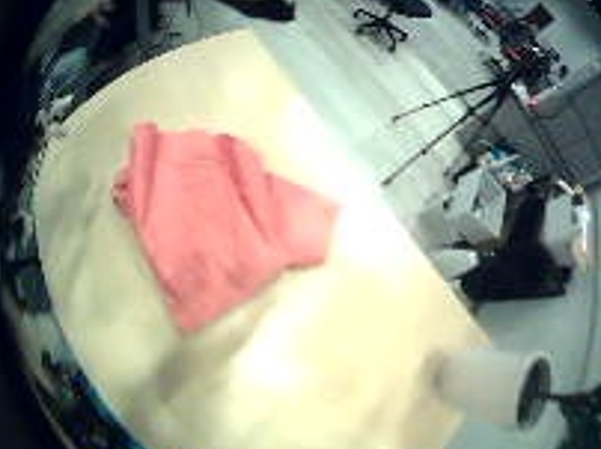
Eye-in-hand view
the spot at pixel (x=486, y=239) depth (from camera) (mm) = 969
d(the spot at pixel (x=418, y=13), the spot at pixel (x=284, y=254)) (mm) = 2385
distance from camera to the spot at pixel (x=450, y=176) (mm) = 1492
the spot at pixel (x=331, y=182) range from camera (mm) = 476
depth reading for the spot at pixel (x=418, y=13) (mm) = 1322
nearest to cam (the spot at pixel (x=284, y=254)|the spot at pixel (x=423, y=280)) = spot at pixel (x=284, y=254)
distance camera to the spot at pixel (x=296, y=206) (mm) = 435
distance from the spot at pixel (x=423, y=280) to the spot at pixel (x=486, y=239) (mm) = 926
